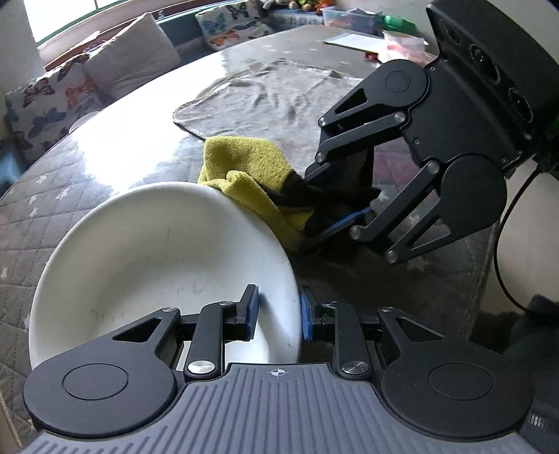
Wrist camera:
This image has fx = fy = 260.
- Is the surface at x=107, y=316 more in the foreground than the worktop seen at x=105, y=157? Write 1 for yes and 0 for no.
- 1
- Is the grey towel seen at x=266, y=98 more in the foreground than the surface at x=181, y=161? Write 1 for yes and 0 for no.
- 0
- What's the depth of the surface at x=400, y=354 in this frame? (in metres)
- 0.063 m.
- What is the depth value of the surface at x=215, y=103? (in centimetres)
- 38.2 cm.
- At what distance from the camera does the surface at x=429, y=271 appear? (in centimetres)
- 19.3 cm.
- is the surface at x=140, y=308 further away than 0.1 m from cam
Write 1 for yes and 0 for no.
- 1
